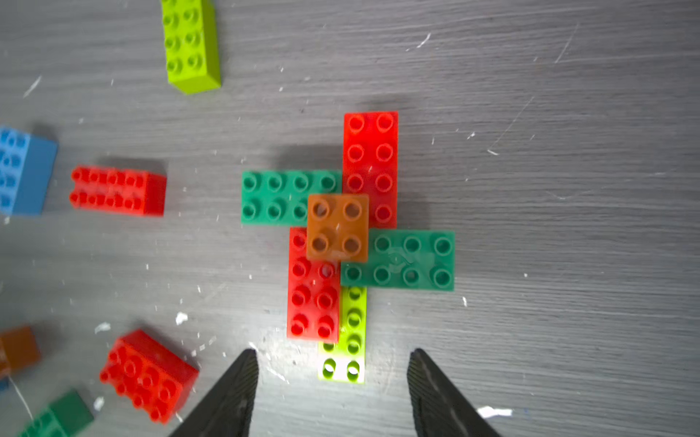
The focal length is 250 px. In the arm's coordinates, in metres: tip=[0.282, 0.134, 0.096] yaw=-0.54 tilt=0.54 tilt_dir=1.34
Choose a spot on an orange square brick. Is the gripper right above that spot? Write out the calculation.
Orange square brick: at (337, 227)
Spot straight below the gripper: (356, 310)
Gap right in the image ~ -0.006 m
Gap up in the image ~ 0.049 m
Image right, in the arm's axes = (cos(yaw), sin(yaw)) = (cos(-0.54), sin(-0.54)) = (0.858, -0.514)
Image up, in the arm's axes = (-sin(yaw), cos(yaw)) = (0.514, 0.858)
Move = gap right * image right + gap up * image up = -0.006 * (0.858, -0.514) + 0.049 * (0.514, 0.858) = (0.020, 0.045) m
New position = tip + move = (0.282, 0.134) + (0.020, 0.045) = (0.302, 0.179) m
Distance to move = sqrt(0.020**2 + 0.045**2) = 0.049 m
Lined up (within 0.02 m)? 0.049 >= 0.02, so no
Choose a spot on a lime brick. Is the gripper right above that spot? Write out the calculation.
Lime brick: at (354, 325)
Spot straight below the gripper: (356, 310)
Gap right in the image ~ -0.002 m
Gap up in the image ~ -0.009 m
Image right, in the arm's axes = (cos(yaw), sin(yaw)) = (cos(-0.54), sin(-0.54)) = (0.858, -0.514)
Image up, in the arm's axes = (-sin(yaw), cos(yaw)) = (0.514, 0.858)
Move = gap right * image right + gap up * image up = -0.002 * (0.858, -0.514) + (-0.009) * (0.514, 0.858) = (-0.006, -0.007) m
New position = tip + move = (0.282, 0.134) + (-0.006, -0.007) = (0.276, 0.127) m
Distance to move = sqrt((-0.006)**2 + (-0.007)**2) = 0.009 m
Lined up (within 0.02 m)? 0.009 < 0.02, so yes
